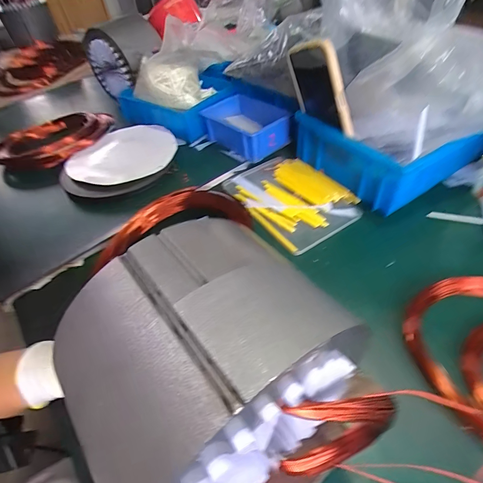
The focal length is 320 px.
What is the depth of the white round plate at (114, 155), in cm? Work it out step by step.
Opposite edges: (65, 171), (177, 141)
True span ≈ 20.6 cm
Span in the image = √((177 − 65)² + (171 − 141)²) = 116 px
Depth = focal length × true span ÷ span in the image = 320 × 20.6 ÷ 116 = 56.8 cm
